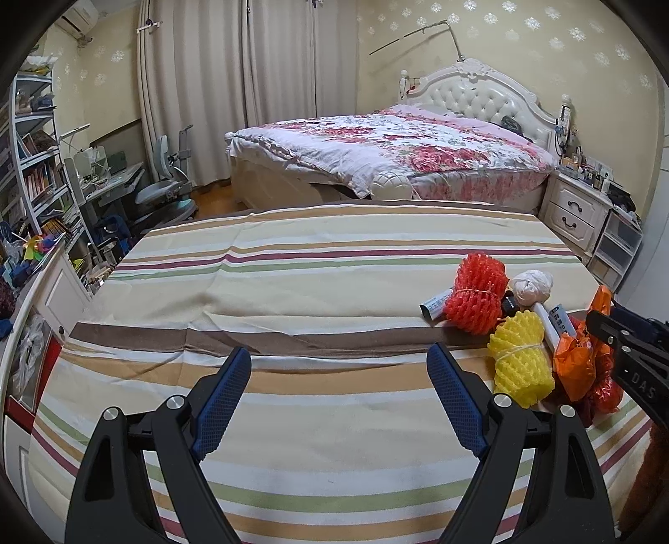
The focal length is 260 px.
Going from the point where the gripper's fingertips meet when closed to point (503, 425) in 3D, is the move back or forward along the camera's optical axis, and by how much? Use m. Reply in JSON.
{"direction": "back", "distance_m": 0.075}

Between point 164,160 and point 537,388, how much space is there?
2.197m

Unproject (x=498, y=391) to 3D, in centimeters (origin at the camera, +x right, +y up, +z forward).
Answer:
(11.6, -7.9, 14.7)

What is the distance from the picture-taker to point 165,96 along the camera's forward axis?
1.510 metres

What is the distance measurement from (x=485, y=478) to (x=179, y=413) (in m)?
0.087

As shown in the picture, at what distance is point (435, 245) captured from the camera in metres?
0.314

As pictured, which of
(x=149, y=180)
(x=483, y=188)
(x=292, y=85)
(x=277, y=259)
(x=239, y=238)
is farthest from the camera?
(x=292, y=85)

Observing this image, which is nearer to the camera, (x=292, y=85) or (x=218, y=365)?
(x=218, y=365)

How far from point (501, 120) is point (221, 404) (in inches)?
98.13

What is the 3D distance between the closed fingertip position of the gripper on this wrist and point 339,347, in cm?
7.8

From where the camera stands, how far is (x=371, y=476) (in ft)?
0.416

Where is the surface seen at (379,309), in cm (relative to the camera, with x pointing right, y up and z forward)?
(3.8, -2.6, 23.6)

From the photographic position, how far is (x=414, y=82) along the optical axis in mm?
2118

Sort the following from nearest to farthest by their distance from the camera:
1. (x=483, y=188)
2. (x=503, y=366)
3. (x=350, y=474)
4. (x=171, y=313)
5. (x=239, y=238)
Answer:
(x=350, y=474) < (x=503, y=366) < (x=171, y=313) < (x=239, y=238) < (x=483, y=188)

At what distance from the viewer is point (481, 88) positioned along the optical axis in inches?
60.30

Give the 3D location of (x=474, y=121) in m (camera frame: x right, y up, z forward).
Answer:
(1.082, 1.269, 1.541)

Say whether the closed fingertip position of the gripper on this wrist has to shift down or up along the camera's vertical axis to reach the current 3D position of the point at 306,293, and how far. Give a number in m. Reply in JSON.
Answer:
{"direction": "up", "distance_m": 0.022}

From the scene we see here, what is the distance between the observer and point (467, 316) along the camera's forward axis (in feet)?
0.614

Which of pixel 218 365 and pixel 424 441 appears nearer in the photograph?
pixel 424 441

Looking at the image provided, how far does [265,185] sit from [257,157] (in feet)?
0.646

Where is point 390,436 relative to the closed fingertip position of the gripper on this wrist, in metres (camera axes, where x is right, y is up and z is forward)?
(0.035, -0.069, 0.017)

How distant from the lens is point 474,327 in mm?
188

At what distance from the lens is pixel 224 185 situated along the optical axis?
8.063ft

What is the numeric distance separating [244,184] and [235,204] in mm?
355

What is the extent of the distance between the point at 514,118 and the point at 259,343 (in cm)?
242.6

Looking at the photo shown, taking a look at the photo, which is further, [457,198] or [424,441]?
[457,198]

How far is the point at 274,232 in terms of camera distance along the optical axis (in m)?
0.350
